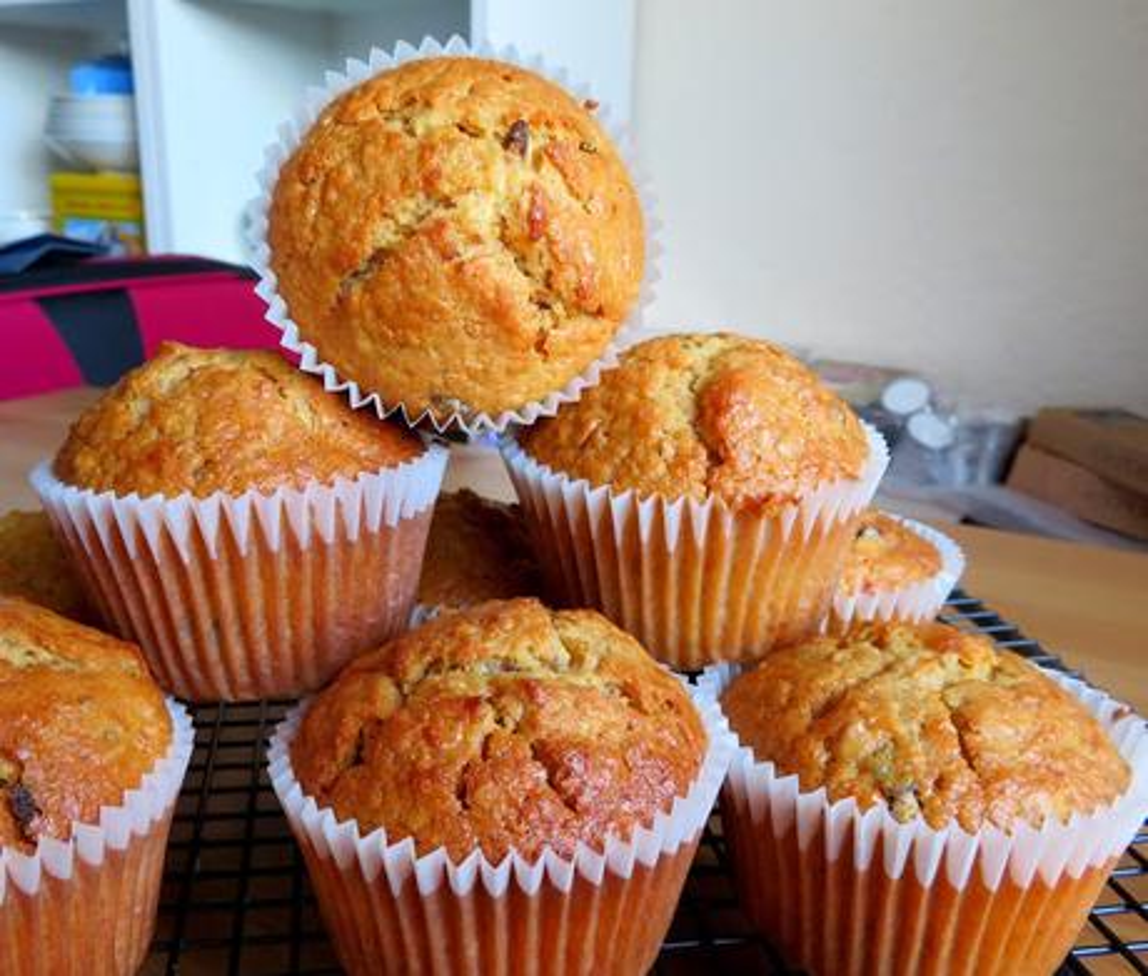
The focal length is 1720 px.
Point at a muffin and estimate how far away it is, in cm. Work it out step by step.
Position in the image: (243, 520)
Opposite edges: (63, 445), (413, 595)
Apparent size = √((413 − 63)² + (595 − 445)²) = 381 px
Actual size ≈ 6.8 cm
Distance from the camera = focal length × actual size / apparent size = 1720 × 6.8 / 381 = 30.7 cm
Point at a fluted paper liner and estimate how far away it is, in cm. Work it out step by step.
Position in the image: (315, 355)
Opposite edges: (275, 141), (615, 355)
Apparent size = √((615 − 275)² + (355 − 141)²) = 402 px
Actual size ≈ 7.3 cm
Distance from the camera = focal length × actual size / apparent size = 1720 × 7.3 / 402 = 31.2 cm
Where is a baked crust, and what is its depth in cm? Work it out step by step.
Position in the image: (502, 735)
Opposite edges: (293, 745), (697, 725)
Apparent size = √((697 − 293)² + (745 − 725)²) = 404 px
Actual size ≈ 6.3 cm
Distance from the camera = focal length × actual size / apparent size = 1720 × 6.3 / 404 = 26.8 cm
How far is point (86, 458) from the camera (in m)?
0.307
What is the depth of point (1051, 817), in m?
0.271
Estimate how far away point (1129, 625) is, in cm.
40.1
